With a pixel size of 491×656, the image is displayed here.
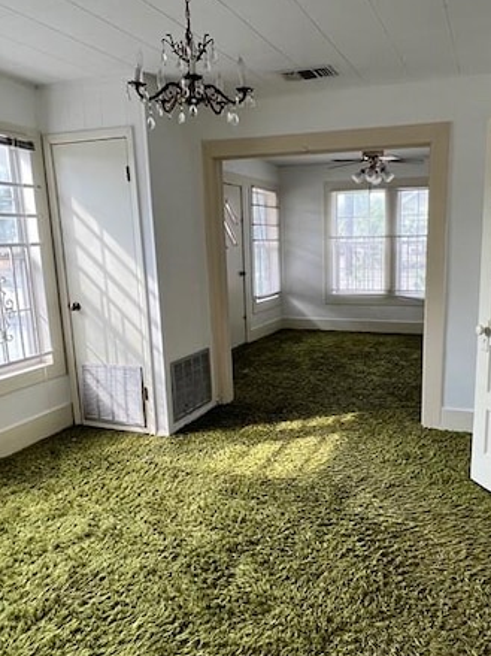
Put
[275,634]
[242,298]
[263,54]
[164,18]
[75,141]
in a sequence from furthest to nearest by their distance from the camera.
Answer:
[242,298] > [75,141] > [263,54] > [164,18] > [275,634]

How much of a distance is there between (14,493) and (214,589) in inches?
60.8

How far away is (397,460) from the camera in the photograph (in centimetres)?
319

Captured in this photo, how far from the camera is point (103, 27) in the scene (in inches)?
109

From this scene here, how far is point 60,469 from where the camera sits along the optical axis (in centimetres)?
341

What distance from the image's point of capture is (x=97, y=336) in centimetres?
406

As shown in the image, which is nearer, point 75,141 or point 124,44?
point 124,44

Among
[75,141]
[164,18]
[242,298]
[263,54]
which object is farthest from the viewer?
[242,298]

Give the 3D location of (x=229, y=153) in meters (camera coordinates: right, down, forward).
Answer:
(-0.10, -1.38, 4.13)

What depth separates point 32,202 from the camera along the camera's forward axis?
3900mm

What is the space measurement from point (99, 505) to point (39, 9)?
2.49 metres

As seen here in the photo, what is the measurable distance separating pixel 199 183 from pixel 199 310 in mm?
1013

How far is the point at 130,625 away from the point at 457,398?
8.64 ft

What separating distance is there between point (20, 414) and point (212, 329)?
1558 mm

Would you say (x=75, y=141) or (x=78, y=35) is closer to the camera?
(x=78, y=35)

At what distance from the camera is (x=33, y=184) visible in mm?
3889

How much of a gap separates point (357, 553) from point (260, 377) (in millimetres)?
3183

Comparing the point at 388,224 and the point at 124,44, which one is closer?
the point at 124,44

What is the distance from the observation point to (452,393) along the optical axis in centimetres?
363

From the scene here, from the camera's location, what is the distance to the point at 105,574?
2.32 metres

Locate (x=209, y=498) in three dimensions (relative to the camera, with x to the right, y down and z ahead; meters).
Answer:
(-0.18, 0.95, 2.91)

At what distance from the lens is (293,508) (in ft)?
8.93

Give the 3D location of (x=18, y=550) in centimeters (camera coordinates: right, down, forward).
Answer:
(-105, 105, 257)
